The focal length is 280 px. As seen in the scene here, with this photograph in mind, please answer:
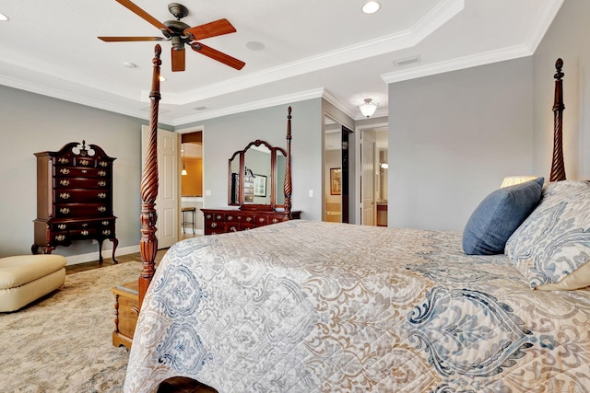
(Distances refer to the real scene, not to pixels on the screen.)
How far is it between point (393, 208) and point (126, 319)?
3074 millimetres

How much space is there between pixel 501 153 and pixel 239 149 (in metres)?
3.76

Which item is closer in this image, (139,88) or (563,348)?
(563,348)

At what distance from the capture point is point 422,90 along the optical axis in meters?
3.43

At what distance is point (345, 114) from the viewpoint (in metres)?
4.97

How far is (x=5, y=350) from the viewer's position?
1.95 m

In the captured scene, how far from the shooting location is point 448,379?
824 millimetres

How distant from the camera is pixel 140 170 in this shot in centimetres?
521

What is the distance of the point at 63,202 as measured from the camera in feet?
12.6

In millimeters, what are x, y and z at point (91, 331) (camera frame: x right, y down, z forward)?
(-1646, 1098, 2229)

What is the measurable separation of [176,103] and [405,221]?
13.4 ft

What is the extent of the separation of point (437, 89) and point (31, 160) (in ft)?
18.2

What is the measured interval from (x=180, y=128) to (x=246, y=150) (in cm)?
190

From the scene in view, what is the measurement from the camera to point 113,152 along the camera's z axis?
485cm

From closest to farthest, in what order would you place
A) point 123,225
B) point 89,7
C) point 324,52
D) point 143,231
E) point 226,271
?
1. point 226,271
2. point 143,231
3. point 89,7
4. point 324,52
5. point 123,225

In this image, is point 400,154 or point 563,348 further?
point 400,154

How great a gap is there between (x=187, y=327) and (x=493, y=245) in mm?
1473

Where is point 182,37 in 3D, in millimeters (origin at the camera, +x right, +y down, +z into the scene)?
(-1033, -1459, 2518)

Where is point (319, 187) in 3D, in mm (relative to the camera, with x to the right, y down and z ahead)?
(364, -137, 4102)

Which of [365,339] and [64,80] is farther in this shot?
[64,80]

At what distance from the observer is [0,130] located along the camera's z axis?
3.61 m

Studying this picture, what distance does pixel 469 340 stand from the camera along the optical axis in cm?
81

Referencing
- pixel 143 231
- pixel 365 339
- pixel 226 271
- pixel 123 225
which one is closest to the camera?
pixel 365 339
